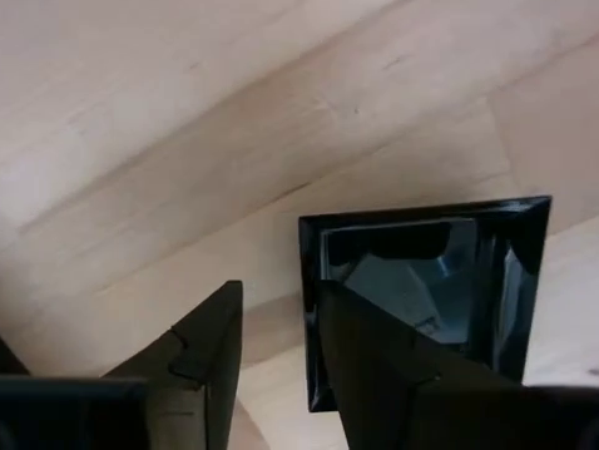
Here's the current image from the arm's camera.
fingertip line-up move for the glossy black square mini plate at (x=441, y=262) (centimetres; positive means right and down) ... (+4, -1)
